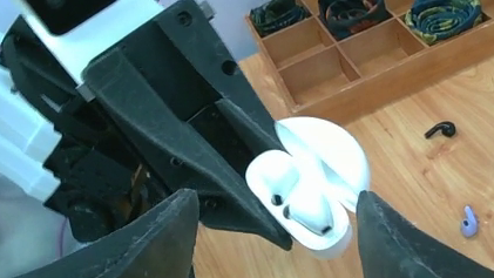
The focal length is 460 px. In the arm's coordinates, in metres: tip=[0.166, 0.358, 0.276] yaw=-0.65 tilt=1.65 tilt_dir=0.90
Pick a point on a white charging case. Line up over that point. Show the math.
White charging case: at (320, 174)
Spot straight below the gripper: (293, 239)
Gap right in the picture ~ 0.013 m
Gap up in the picture ~ 0.019 m
Picture right, in the arm's axes = (cos(yaw), sin(yaw)) = (cos(-0.65), sin(-0.65)) = (0.796, -0.605)
Picture up, in the arm's axes = (-sin(yaw), cos(yaw)) = (0.605, 0.796)
Move = gap right * picture right + gap up * picture up = 0.013 * (0.796, -0.605) + 0.019 * (0.605, 0.796) = (0.022, 0.007) m
Goal = tip + move = (0.166, 0.358) + (0.022, 0.007) = (0.188, 0.365) m
Distance to move = sqrt(0.022**2 + 0.007**2) = 0.023 m
Lined up before the move (within 0.02 m)? 0.023 >= 0.02, so no
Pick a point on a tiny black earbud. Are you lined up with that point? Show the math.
Tiny black earbud: at (446, 127)
Spot straight below the gripper: (293, 239)
Gap right in the picture ~ 0.108 m
Gap up in the picture ~ 0.264 m
Picture right, in the arm's axes = (cos(yaw), sin(yaw)) = (cos(-0.65), sin(-0.65)) = (0.796, -0.605)
Picture up, in the arm's axes = (-sin(yaw), cos(yaw)) = (0.605, 0.796)
Move = gap right * picture right + gap up * picture up = 0.108 * (0.796, -0.605) + 0.264 * (0.605, 0.796) = (0.246, 0.145) m
Goal = tip + move = (0.166, 0.358) + (0.246, 0.145) = (0.412, 0.503) m
Distance to move = sqrt(0.246**2 + 0.145**2) = 0.286 m
Lined up (within 0.02 m)? 0.286 >= 0.02, so no
